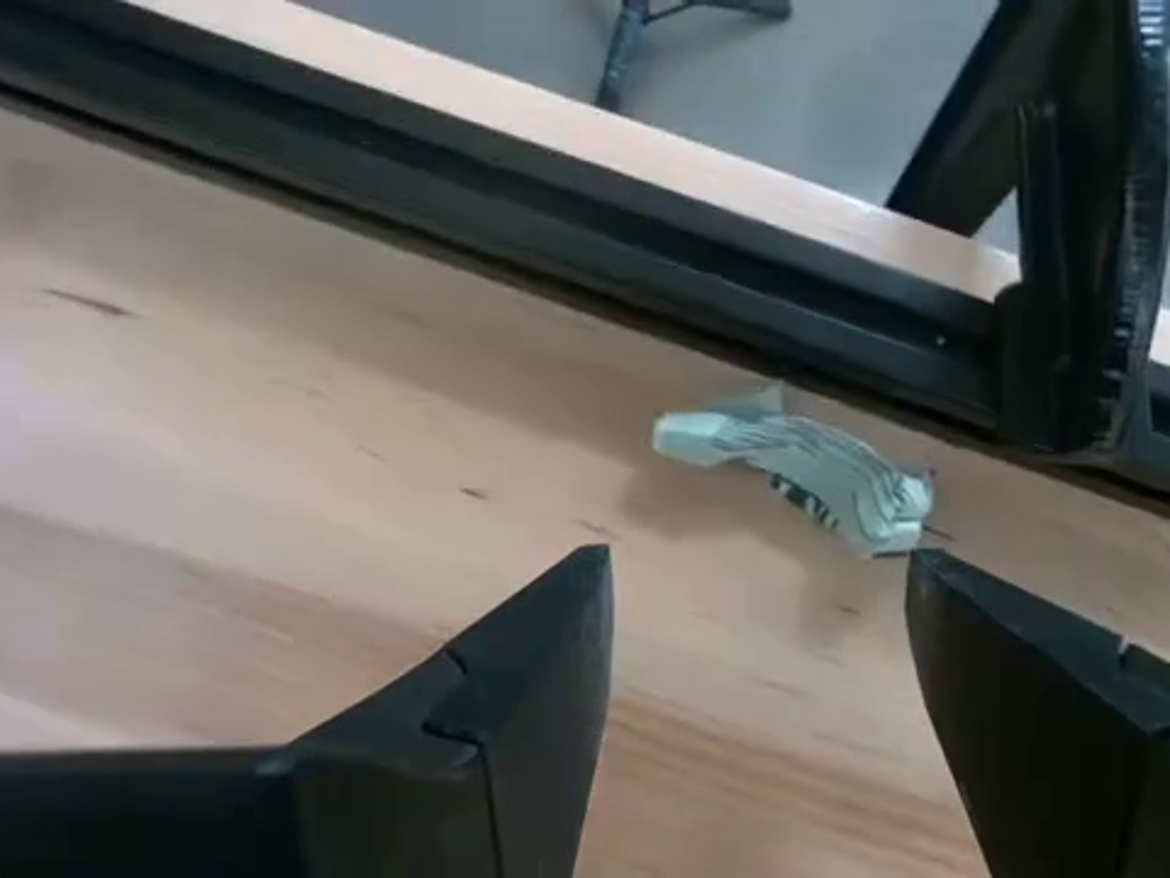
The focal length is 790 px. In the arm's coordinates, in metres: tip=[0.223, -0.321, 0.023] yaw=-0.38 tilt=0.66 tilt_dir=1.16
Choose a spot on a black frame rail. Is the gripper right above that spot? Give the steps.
Black frame rail: at (1037, 381)
Where the gripper would land: (752, 599)
Error right in the image ≈ 0.042 m
Error up in the image ≈ 0.030 m
Image right, in the arm's axes = (cos(yaw), sin(yaw)) = (cos(-0.38), sin(-0.38)) = (0.929, -0.371)
Image up, in the arm's axes = (-sin(yaw), cos(yaw)) = (0.371, 0.929)
Move = error right × image right + error up × image up = 0.042 × (0.929, -0.371) + 0.030 × (0.371, 0.929) = (0.050, 0.012) m
Target = tip + move = (0.223, -0.321) + (0.050, 0.012) = (0.273, -0.309) m
Length of the move = √(0.050² + 0.012²) = 0.051 m
Lined up (within 0.02 m)? 0.051 ≥ 0.02, so no
